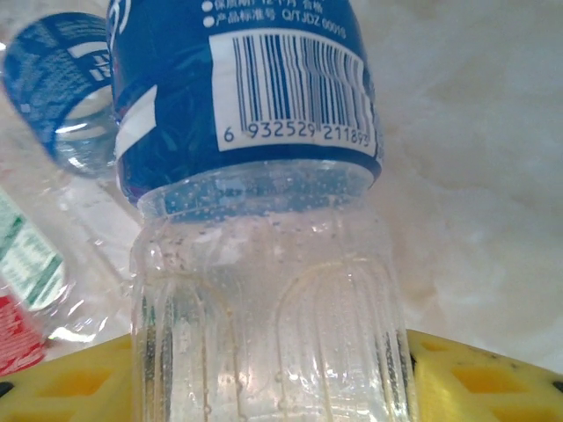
Give me the range from the camera to the surface at (419, 325).
Answer:
14.8cm
What's the depth to the surface at (478, 278)?
Answer:
14.0cm
i need the depth for the surface at (91, 37)
Answer:
14.2cm
What is the distance between the surface at (400, 35) and the surface at (496, 99), measured point to point?
Answer:
4.8cm
Length of the straight line joining the surface at (91, 37) and the surface at (65, 97)?
Answer:
3.0cm
What distance separates the surface at (419, 325) from the surface at (542, 258)?
Answer:
5.4cm
